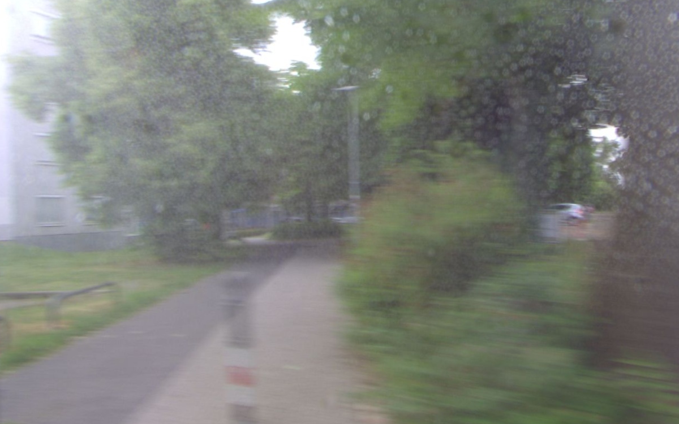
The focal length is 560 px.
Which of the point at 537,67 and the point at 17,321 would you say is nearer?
the point at 537,67

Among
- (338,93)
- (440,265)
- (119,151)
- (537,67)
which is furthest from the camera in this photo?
(338,93)

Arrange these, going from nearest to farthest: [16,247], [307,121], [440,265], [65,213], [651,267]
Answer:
[651,267] → [440,265] → [307,121] → [16,247] → [65,213]

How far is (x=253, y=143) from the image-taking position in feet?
58.8

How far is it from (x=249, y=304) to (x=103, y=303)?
2.23 m

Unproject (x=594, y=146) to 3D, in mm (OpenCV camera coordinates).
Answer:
(9156, -2268, 18949)

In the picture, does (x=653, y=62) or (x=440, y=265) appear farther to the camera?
(x=440, y=265)

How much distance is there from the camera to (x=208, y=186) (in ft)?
55.8

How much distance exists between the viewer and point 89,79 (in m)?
17.6

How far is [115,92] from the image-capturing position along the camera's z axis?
1584 centimetres

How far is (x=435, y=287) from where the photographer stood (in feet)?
16.0

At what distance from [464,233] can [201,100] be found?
14.2 meters

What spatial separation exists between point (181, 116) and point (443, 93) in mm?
14334

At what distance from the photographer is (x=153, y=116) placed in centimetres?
1674

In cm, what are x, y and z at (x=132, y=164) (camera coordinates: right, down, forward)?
(-590, -133, 1699)

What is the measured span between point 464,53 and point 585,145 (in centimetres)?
1454

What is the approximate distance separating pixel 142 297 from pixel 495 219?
21.7ft

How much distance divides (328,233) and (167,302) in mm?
23166

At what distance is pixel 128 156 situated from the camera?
54.1 ft

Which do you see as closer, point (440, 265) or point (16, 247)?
point (440, 265)

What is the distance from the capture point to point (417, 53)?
3.05m

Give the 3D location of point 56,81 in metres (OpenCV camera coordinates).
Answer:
(-7.99, -3.59, 17.00)

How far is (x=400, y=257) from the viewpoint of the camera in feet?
16.2
